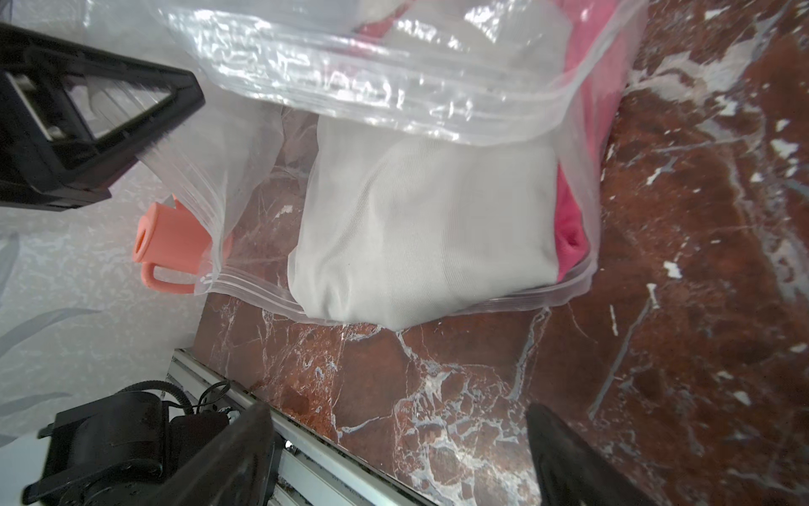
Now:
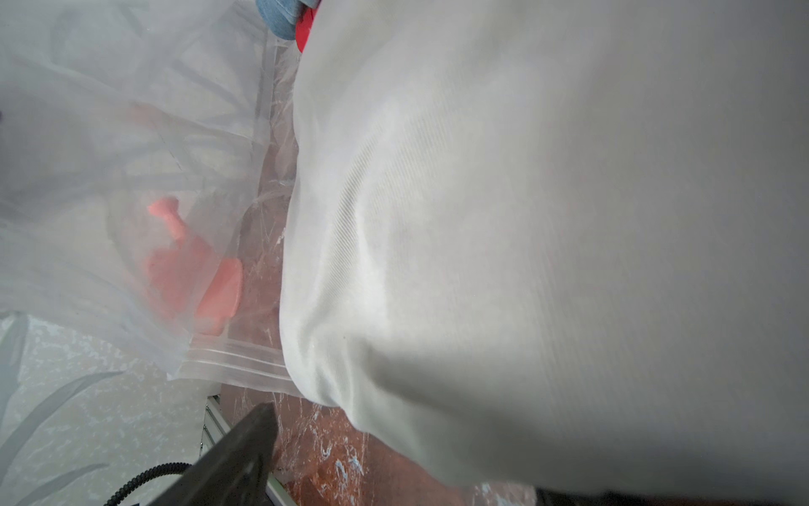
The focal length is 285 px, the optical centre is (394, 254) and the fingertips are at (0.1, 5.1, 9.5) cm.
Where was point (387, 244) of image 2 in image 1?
[387, 211]
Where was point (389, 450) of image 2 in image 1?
[359, 350]
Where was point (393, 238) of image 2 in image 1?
[389, 208]
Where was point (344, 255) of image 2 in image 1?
[358, 216]
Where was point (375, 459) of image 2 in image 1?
[347, 359]
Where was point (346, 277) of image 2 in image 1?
[356, 229]
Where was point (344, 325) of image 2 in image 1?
[350, 257]
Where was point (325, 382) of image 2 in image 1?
[330, 293]
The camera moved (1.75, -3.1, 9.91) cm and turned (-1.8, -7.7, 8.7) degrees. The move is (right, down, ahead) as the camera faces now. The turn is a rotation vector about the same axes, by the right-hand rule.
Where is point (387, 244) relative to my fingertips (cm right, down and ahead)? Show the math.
In image 1: (387, 211)
Lens distortion: small, but non-square pixels can throw off triangulation
Estimated depth ≈ 8.8 cm
Right of the camera = (x - centre x) × depth / focal length = (387 - 394) × 8.8 / 285 = -0.2 cm
Down from the camera = (y - centre y) × depth / focal length = (244 - 254) × 8.8 / 285 = -0.3 cm
From the fingertips = (right, down, depth) - fingertips = (-0.2, -0.3, 8.8) - (0.1, 5.1, 9.5) = (-0.3, -5.4, -0.7) cm
Between the fingers? no
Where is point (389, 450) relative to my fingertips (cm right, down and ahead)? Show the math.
In image 1: (359, 350)
Lens distortion: small
Corrected for the turn = (359, 350) rotated by (1.8, 7.7, -8.7) degrees = (411, 341)
Disparity in y = 341 - 450 = -109 px
Pixels from centre = 341 - 254 = 87 px
Depth = (focal length × move down - pixels from centre × move ahead) / disparity = (285 × (-3.1) - 87 × 9.91) / (-109) = (-883.5 - 862.17) / (-109) = -1745.67 / (-109) = 16.0 cm
Right of the camera ≈ -0.3 cm
Down from the camera ≈ 10.3 cm
From the fingertips = (right, down, depth) - fingertips = (-0.3, 10.3, 16.0) - (0.1, 5.1, 9.5) = (-0.4, 5.2, 6.5) cm
Between the fingers? no
